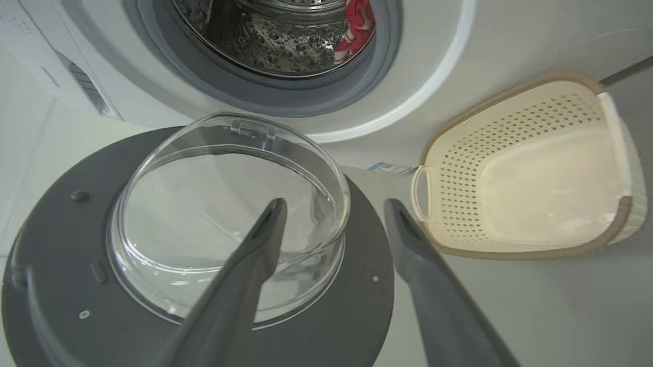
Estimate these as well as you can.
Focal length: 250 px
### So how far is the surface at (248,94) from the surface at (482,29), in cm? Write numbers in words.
thirty-six centimetres

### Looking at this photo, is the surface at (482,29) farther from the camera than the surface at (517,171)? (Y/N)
N

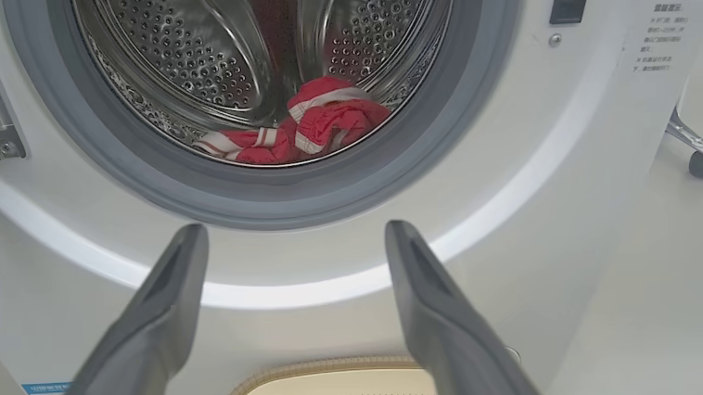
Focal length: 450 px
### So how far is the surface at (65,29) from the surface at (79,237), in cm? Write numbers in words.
seventeen centimetres

